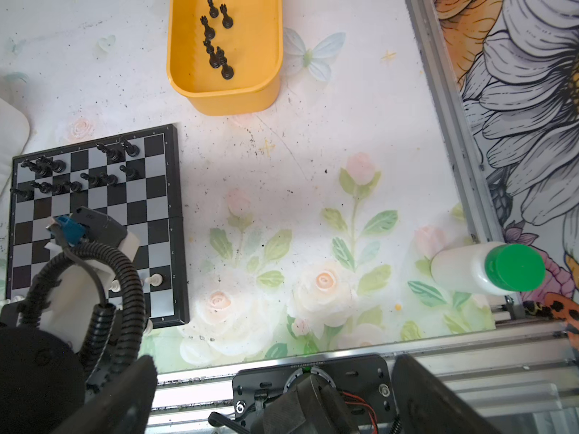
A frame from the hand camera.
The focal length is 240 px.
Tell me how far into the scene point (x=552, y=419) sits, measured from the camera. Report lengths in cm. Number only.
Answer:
29.5
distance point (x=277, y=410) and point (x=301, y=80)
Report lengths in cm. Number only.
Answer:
40.8
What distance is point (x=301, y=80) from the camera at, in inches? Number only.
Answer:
15.7
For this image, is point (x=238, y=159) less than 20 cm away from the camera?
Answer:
no
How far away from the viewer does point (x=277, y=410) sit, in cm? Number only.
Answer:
18.7
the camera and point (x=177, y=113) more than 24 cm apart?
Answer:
yes
